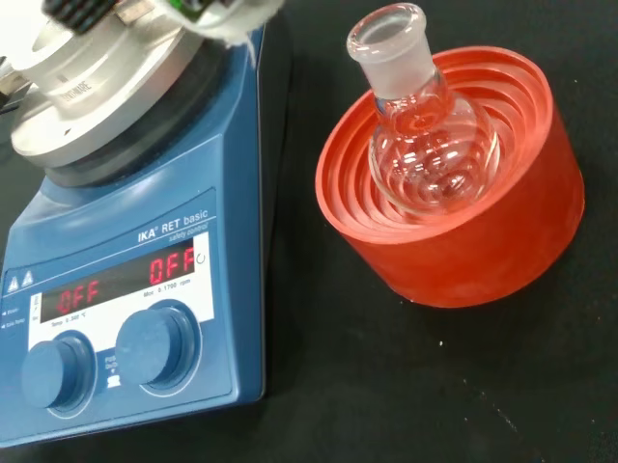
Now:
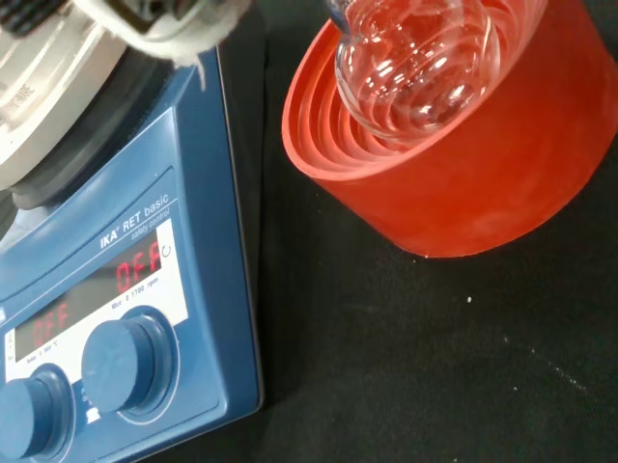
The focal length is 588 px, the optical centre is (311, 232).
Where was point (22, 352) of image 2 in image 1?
[48, 315]
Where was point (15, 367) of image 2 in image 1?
[39, 327]
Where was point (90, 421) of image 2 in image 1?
[110, 385]
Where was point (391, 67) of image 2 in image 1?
[414, 158]
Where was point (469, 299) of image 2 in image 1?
[441, 343]
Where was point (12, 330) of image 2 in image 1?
[38, 294]
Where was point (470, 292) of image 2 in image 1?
[443, 338]
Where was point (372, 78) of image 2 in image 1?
[398, 162]
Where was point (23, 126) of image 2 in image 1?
[80, 120]
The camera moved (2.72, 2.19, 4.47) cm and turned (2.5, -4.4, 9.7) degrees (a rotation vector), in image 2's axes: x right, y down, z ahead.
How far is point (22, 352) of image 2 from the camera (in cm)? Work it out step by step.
Same point in image 1: (48, 315)
Lens distortion: small
Without the rotation = (48, 315) rotated by (-2.5, 4.4, -9.7) degrees = (118, 377)
Parallax in x = 118 − 22 = 96 px
Pixels from centre = 118 − 311 = -193 px
Depth = (focal length × move right − pixels from centre × move ahead) ÷ parallax = (588 × 2.72 − (-193) × 4.47) ÷ 96 = (1599.36 − (-862.71)) ÷ 96 = 2462.07 ÷ 96 = 25.6 cm
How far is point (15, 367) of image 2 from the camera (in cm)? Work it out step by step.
Same point in image 1: (39, 327)
Lens distortion: small
Without the rotation = (39, 327) rotated by (-2.5, 4.4, -9.7) degrees = (111, 390)
Parallax in x = 111 − 15 = 96 px
Pixels from centre = 111 − 311 = -200 px
Depth = (focal length × move right − pixels from centre × move ahead) ÷ parallax = (588 × 2.72 − (-200) × 4.47) ÷ 96 = (1599.36 − (-894)) ÷ 96 = 2493.36 ÷ 96 = 26.0 cm
